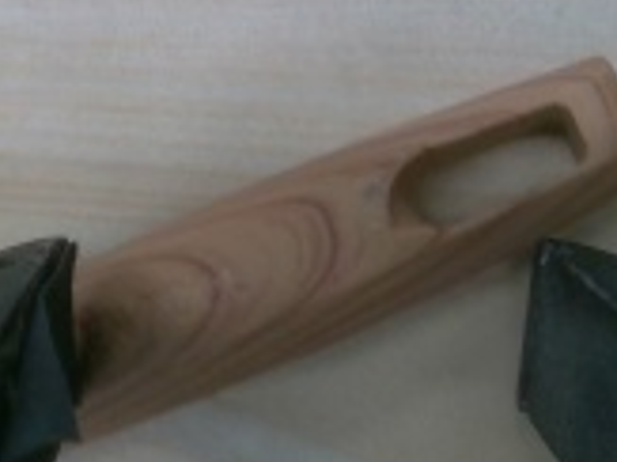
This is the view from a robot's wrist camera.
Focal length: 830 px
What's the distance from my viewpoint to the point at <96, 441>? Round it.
around 5 in
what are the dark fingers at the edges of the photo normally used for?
gripping and picking things up
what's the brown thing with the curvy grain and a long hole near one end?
it looks like a wooden handle, maybe from a kitchen utensil.
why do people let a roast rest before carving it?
resting helps the meat hold onto its juices when it's cut.
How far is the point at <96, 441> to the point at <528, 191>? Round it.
around 3 in
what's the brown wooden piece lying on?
a pale, light-coloured surface
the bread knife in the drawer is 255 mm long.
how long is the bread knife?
the bread knife is 255 mm long.
